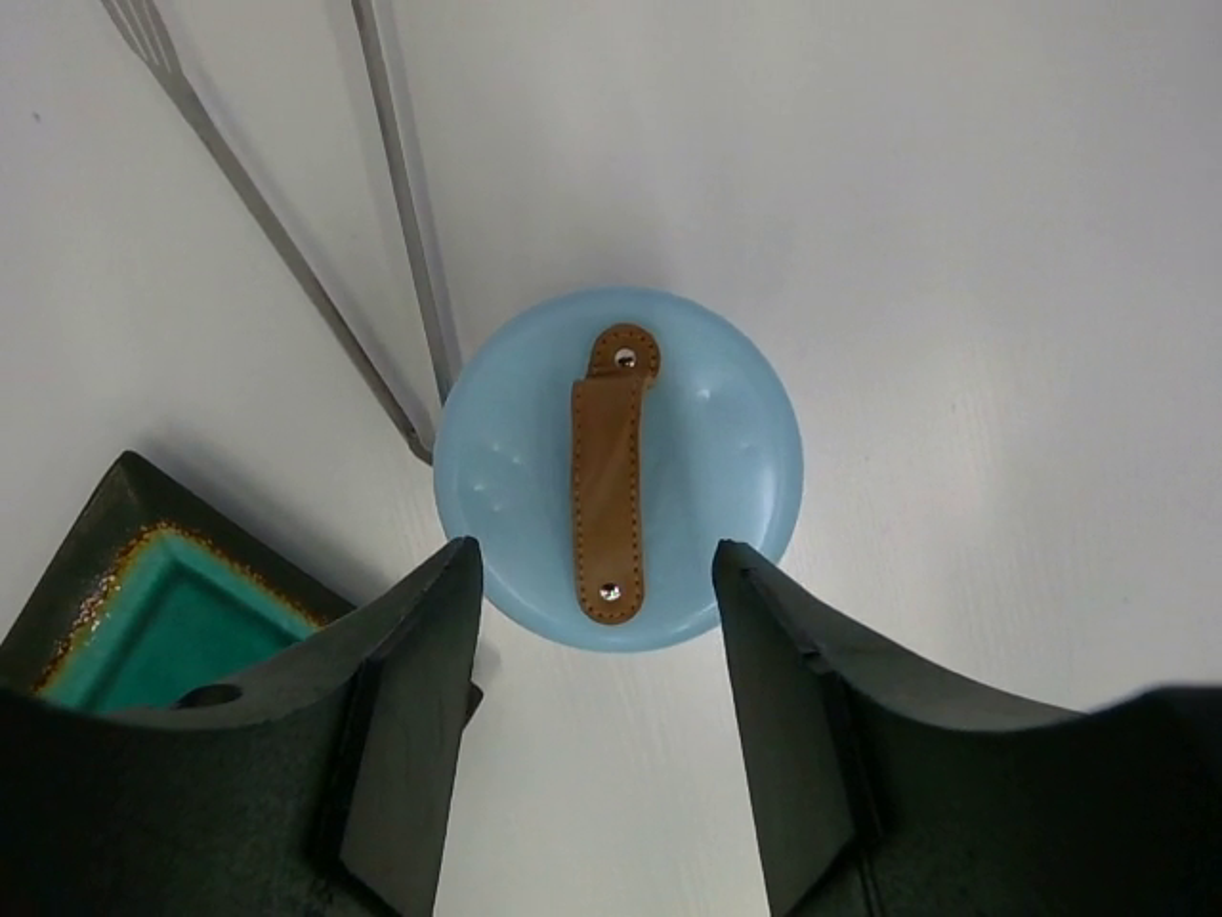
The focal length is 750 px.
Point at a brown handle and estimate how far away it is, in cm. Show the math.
Pixel: (625, 362)
Opposite edges: (599, 621), (619, 326)
Apparent size = √((619 - 599)² + (621 - 326)²) = 296 px
Actual size ≈ 8.1 cm
Depth = focal length · actual size / apparent size = 750 · 8.1 / 296 = 20.5 cm
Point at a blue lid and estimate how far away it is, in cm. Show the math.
Pixel: (718, 428)
Opposite edges: (489, 598), (743, 336)
Apparent size = √((743 - 489)² + (598 - 336)²) = 365 px
Actual size ≈ 10.4 cm
Depth = focal length · actual size / apparent size = 750 · 10.4 / 365 = 21.4 cm
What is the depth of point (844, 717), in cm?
7.5
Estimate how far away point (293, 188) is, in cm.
35.6
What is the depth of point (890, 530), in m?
0.370
